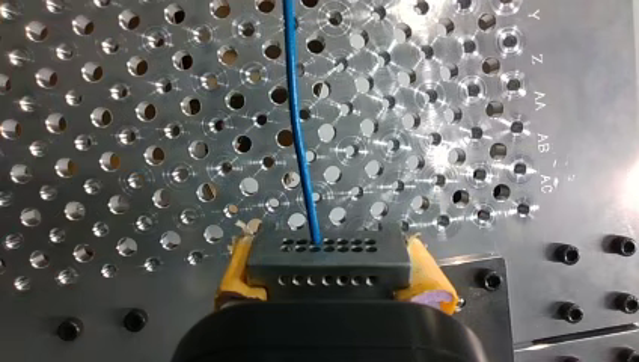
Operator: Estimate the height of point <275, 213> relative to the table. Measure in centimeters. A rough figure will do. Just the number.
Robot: 0
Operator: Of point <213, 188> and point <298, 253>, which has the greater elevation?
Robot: point <298, 253>
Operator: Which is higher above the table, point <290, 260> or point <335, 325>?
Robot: point <335, 325>
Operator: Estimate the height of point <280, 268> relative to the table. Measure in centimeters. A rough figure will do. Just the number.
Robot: 11
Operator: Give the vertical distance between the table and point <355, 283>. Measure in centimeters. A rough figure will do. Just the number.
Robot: 11
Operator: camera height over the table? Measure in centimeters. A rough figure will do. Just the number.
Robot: 21
